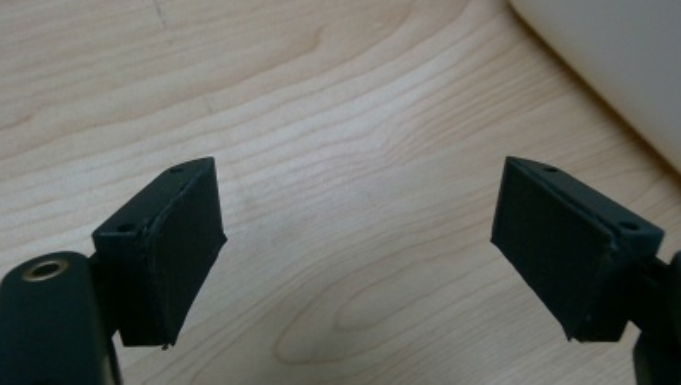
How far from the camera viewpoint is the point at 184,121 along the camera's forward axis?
0.159 metres

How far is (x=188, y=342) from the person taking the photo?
12.2 centimetres

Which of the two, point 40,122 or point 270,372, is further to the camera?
point 40,122

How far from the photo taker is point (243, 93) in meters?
0.166

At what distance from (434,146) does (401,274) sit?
0.058 m

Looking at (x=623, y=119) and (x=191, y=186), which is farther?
(x=623, y=119)

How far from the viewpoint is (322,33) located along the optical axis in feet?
0.607

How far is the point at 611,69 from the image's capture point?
15.5 centimetres

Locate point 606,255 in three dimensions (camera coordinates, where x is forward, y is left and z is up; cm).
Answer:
(7.0, -5.0, -1.2)

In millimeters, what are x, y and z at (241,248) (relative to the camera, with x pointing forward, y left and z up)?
(137, 36, -21)

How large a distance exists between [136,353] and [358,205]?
0.300 ft

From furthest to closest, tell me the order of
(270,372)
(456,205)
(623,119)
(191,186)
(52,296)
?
(623,119)
(456,205)
(270,372)
(191,186)
(52,296)

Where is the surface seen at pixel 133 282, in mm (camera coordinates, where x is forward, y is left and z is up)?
(71, 40, -17)

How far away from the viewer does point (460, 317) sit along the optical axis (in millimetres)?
130

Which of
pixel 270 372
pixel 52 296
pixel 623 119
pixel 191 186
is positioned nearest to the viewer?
pixel 52 296

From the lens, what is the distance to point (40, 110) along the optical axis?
0.514 ft

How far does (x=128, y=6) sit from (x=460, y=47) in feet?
0.549

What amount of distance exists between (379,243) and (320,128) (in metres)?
0.056

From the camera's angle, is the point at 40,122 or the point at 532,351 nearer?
the point at 532,351

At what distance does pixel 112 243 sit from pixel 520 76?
181 millimetres

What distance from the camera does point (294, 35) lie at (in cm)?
18.4

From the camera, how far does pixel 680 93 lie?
0.448 feet

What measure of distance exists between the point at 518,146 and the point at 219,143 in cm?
12.8
